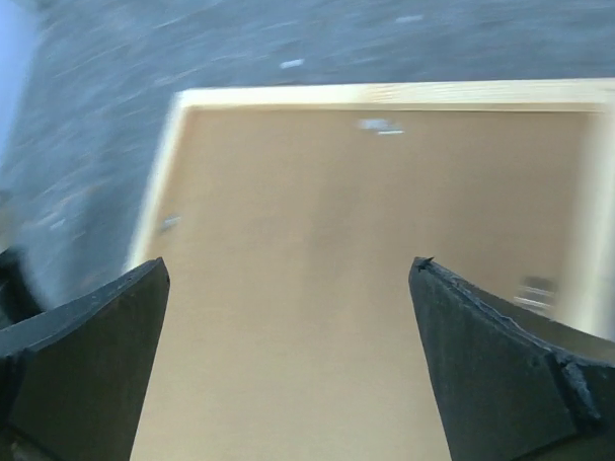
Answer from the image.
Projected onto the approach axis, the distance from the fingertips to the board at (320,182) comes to 5.4 inches.
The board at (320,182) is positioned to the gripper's right.
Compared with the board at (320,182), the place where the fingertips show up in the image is lower.
